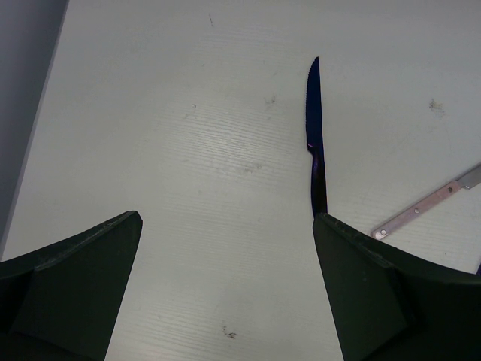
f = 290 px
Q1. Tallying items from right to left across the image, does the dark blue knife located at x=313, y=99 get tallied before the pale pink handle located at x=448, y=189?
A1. no

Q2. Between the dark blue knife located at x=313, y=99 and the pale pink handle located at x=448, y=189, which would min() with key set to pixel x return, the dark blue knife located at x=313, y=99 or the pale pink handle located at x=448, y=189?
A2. the dark blue knife

